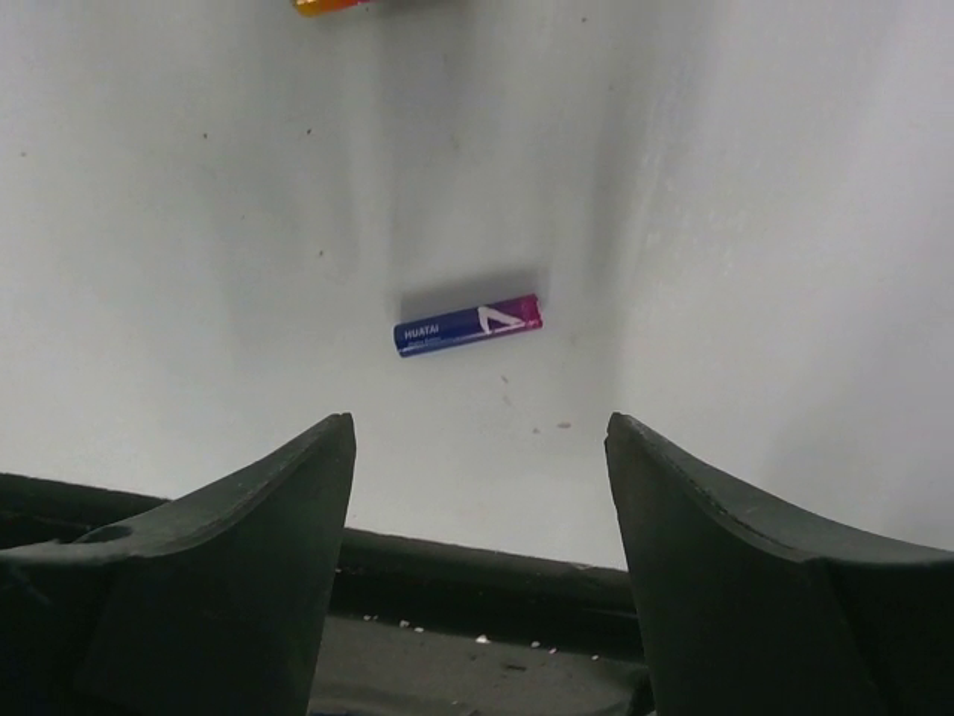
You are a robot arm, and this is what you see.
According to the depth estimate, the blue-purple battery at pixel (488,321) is 0.167 m from the camera.
